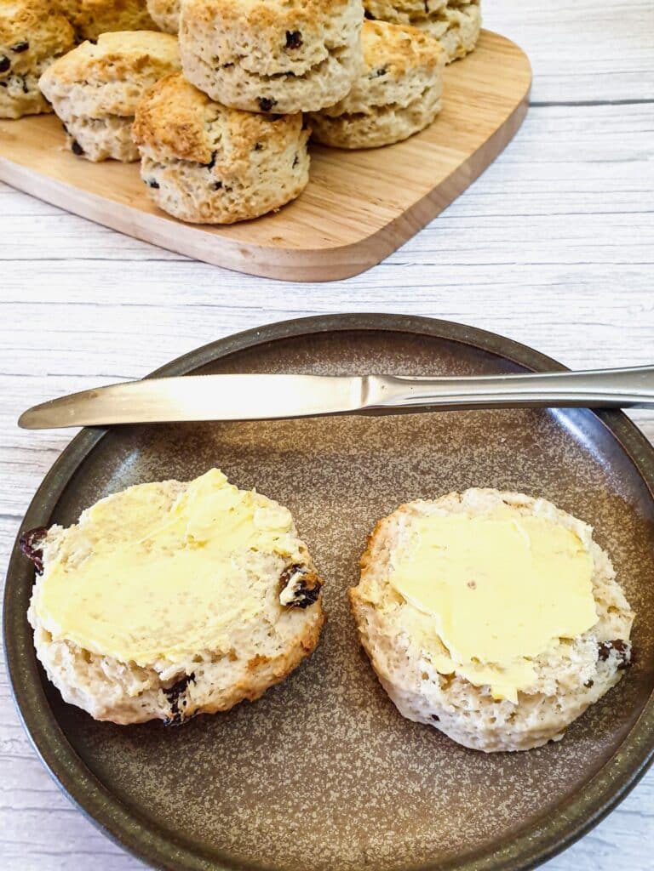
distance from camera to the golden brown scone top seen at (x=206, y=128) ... 442 mm
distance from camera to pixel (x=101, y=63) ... 471 mm
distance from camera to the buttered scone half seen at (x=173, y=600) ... 317 mm
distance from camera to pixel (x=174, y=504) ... 337 mm
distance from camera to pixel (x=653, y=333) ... 429 mm
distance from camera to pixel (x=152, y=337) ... 444 mm
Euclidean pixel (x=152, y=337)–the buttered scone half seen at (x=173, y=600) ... 149 mm
